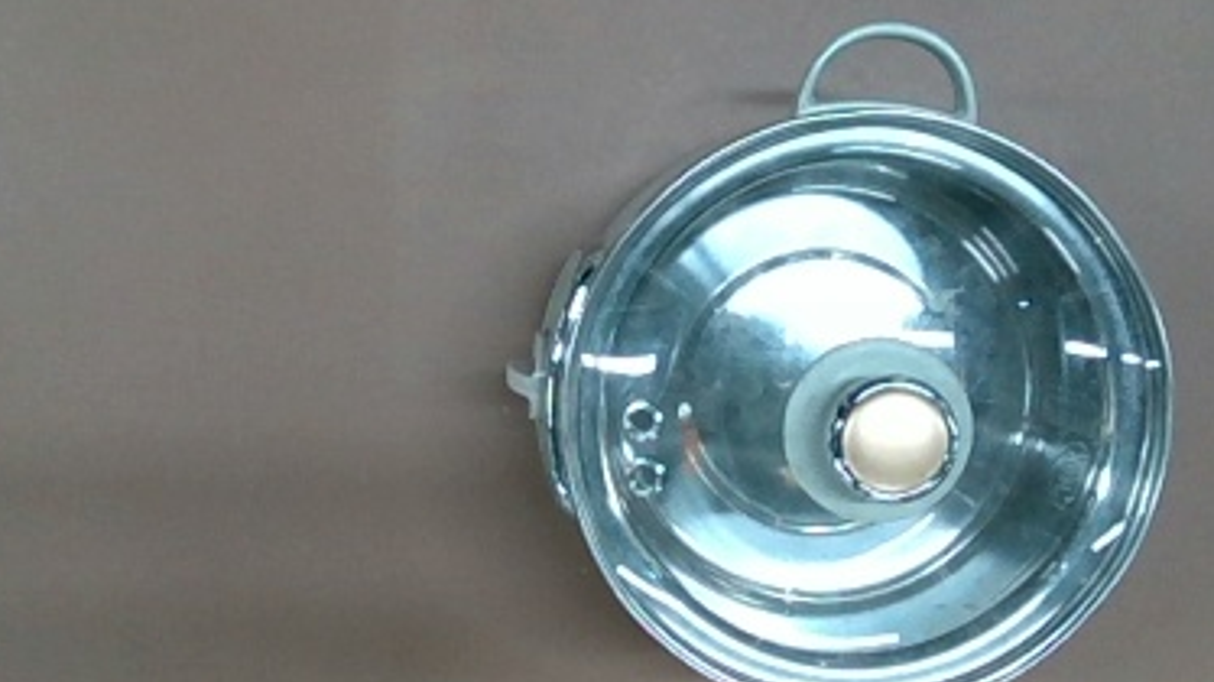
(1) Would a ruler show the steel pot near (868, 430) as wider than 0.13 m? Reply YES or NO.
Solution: YES
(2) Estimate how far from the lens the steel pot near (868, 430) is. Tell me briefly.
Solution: Roughly 0.445 m from the viewpoint.
